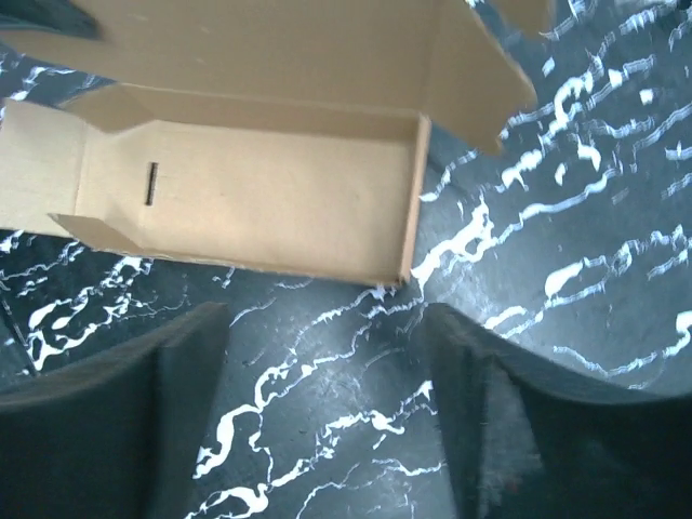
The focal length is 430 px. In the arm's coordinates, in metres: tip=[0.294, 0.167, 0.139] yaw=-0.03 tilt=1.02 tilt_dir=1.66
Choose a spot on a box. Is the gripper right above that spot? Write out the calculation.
Box: at (255, 140)
Going straight down, the gripper lands at: (367, 314)
Error right in the picture: about -0.073 m
Error up in the picture: about 0.117 m
Picture right, in the arm's axes = (cos(yaw), sin(yaw)) = (cos(-0.03), sin(-0.03)) = (1.000, -0.030)
Picture up, in the arm's axes = (-sin(yaw), cos(yaw)) = (0.030, 1.000)
Move = error right * picture right + error up * picture up = -0.073 * (1.000, -0.030) + 0.117 * (0.030, 1.000) = (-0.069, 0.119) m
Target = tip + move = (0.294, 0.167) + (-0.069, 0.119) = (0.225, 0.286) m
Distance to move = sqrt((-0.069)^2 + 0.119^2) = 0.138 m
Lined up (within 0.02 m)? 0.138 >= 0.02, so no
